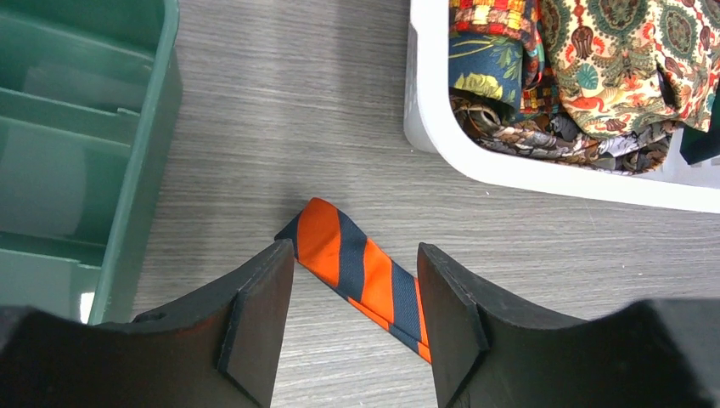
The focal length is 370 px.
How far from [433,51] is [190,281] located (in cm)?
18.0

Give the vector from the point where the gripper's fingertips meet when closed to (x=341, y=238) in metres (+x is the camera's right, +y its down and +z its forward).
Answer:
(-0.008, 0.002, 0.079)

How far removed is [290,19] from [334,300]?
0.613 ft

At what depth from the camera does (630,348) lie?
0.038 m

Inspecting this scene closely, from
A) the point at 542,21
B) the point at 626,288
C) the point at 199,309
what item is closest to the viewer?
the point at 199,309

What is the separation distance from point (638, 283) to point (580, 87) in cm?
20.3

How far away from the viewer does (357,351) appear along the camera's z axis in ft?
0.793

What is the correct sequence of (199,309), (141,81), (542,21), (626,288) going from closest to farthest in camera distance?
1. (199,309)
2. (141,81)
3. (542,21)
4. (626,288)

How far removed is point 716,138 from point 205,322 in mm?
387

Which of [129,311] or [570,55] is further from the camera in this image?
[570,55]

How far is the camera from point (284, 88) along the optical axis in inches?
9.35

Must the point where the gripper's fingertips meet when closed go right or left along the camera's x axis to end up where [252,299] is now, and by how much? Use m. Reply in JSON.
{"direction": "left", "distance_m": 0.025}

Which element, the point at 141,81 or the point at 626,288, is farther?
the point at 626,288

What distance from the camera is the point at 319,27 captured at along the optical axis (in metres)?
0.247

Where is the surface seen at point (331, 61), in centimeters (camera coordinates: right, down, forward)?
(-1.9, -9.7, 24.8)

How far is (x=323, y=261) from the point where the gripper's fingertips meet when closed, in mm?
76

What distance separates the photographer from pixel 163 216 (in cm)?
21.1

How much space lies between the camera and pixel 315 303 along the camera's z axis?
0.771 feet

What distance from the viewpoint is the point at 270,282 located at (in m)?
0.113

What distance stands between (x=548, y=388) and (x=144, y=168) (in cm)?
14.8

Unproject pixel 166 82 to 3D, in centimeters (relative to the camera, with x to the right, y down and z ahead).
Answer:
(-7.9, -5.0, 14.9)

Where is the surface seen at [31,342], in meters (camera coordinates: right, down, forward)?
(-0.032, 0.013, 0.036)

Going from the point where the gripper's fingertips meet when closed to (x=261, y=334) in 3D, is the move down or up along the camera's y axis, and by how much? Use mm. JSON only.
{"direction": "down", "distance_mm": 18}

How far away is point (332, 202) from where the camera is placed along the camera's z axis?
0.795ft

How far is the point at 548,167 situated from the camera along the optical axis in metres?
0.166

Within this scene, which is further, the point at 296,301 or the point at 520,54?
the point at 296,301

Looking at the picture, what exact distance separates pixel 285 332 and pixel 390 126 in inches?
6.08
